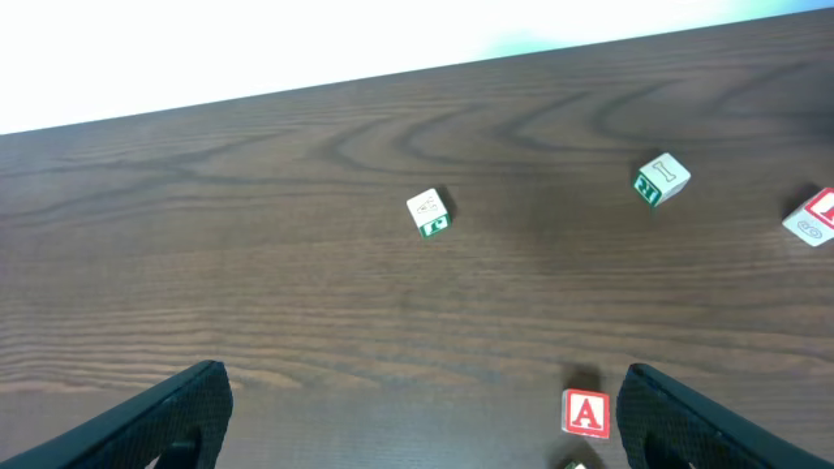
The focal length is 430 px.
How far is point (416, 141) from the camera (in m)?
0.461
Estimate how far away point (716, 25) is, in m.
0.445
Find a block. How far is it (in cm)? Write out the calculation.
Position in the image: (588, 413)
Edges: (586, 391), (586, 435)
Size in pixels = 435 - 391 = 44 px
True size ≈ 3.0 cm
Distance from the camera = focal length × true size / size in pixels = 430 × 3.0 / 44 = 29.3 cm
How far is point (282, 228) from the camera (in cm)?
45.3
